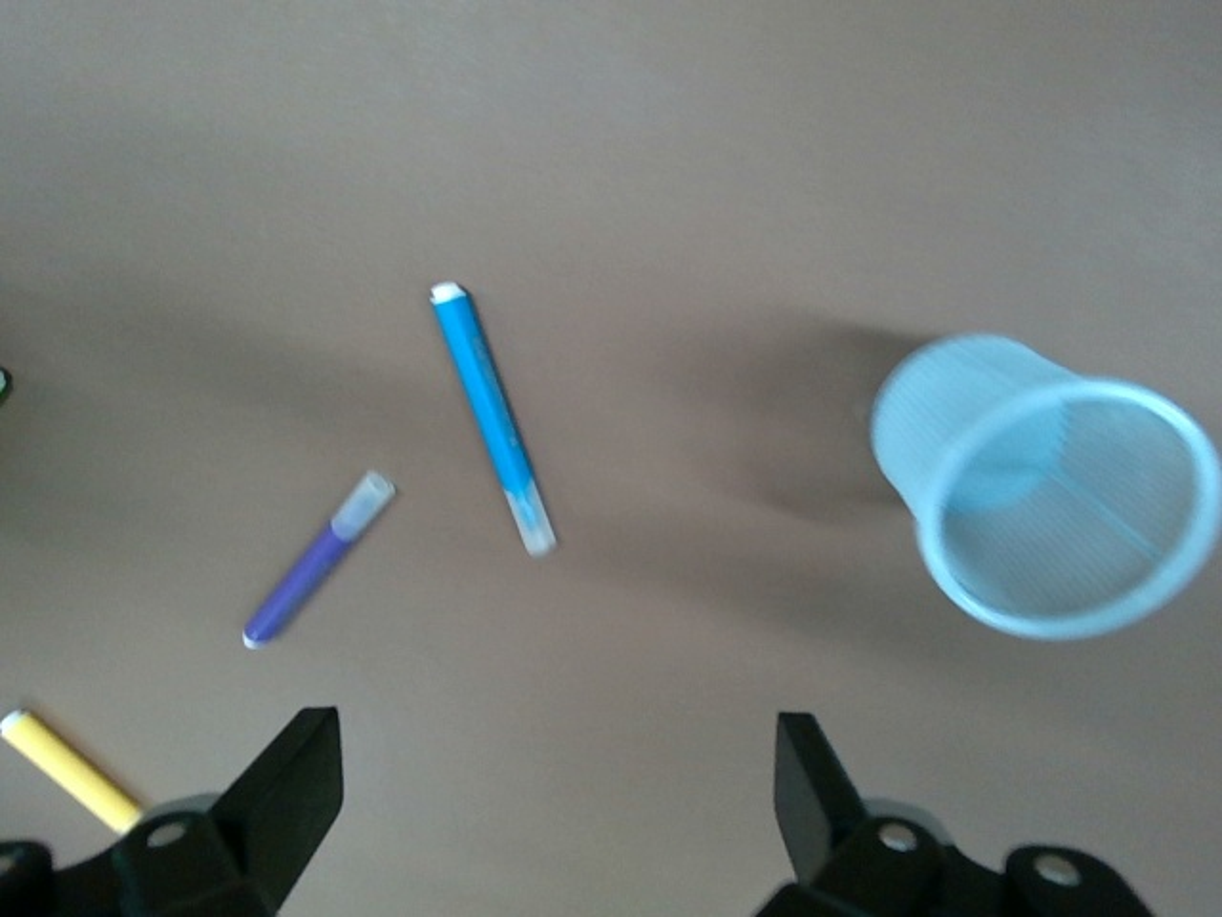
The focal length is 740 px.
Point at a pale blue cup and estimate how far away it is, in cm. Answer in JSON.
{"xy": [1058, 488], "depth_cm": 31.1}
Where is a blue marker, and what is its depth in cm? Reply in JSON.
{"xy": [451, 304], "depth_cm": 32.2}
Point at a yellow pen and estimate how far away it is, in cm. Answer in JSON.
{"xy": [111, 803], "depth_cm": 46.8}
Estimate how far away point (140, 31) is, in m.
0.31
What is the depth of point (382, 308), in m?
0.34
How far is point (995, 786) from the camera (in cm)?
38.9
